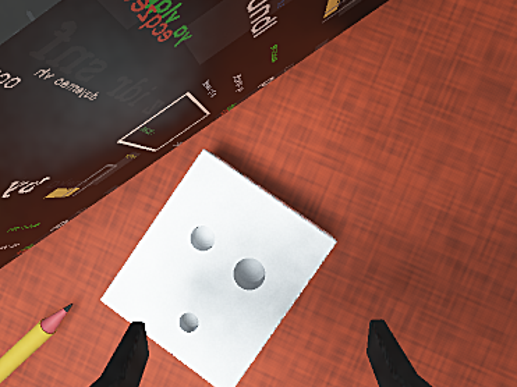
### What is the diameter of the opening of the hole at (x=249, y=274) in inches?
0.4

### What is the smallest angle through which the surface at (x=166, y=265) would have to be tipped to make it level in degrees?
0

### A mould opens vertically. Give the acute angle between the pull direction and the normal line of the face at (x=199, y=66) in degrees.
90

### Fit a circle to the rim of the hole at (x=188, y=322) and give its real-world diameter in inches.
0.3

